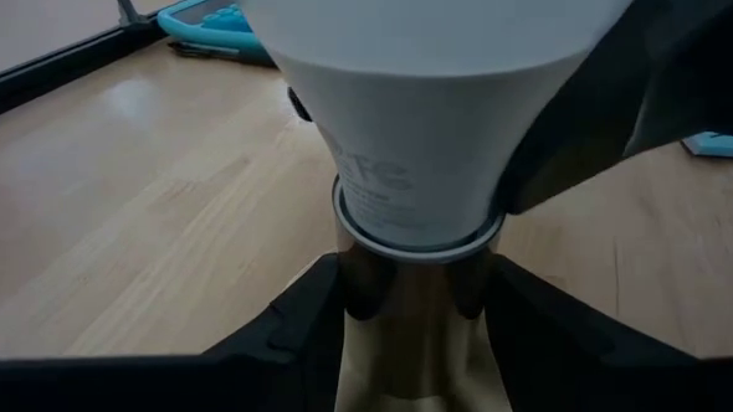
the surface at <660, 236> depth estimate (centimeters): 18.0
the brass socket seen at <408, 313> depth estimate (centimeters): 9.3
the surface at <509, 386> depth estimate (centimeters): 8.7
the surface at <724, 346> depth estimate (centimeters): 13.9
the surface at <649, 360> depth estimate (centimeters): 5.5
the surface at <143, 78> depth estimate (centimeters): 33.9
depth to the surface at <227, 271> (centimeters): 17.8
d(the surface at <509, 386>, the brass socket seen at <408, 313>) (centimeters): 2.7
